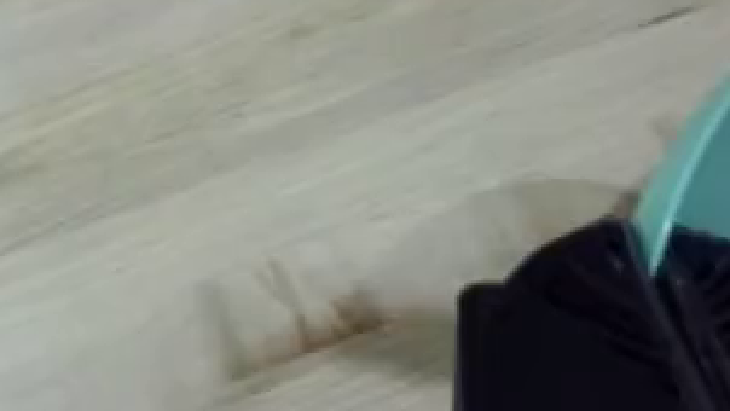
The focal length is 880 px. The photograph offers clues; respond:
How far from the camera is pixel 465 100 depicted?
1.353 ft

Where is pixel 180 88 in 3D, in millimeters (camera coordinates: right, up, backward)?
(-88, 56, -431)

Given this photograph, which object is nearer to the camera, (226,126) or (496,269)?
(496,269)

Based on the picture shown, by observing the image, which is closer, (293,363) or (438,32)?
(293,363)

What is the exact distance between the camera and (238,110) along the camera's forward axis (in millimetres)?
425

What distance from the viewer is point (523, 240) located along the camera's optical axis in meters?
0.40

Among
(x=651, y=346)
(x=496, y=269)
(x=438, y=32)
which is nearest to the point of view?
(x=651, y=346)

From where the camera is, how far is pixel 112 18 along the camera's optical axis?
44.3 cm

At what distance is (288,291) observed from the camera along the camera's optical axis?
0.40 m

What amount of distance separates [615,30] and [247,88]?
0.18 meters

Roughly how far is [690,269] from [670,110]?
0.24 meters

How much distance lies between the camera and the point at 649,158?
1.301ft

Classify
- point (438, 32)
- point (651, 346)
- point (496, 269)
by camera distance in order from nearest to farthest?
point (651, 346) → point (496, 269) → point (438, 32)

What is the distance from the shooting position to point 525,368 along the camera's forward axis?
0.14 meters

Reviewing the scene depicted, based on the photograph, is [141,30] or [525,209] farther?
[141,30]

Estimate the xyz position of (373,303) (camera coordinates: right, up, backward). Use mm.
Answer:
(4, -44, -397)

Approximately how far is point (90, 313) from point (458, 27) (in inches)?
8.48

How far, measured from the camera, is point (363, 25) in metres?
0.43

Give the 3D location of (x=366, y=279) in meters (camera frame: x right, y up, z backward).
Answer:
(0.001, -0.033, -0.399)

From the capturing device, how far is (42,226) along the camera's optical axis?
423 mm

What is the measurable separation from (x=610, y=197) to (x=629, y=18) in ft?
0.29

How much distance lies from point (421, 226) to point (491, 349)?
25.1cm

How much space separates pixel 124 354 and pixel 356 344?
0.342 feet
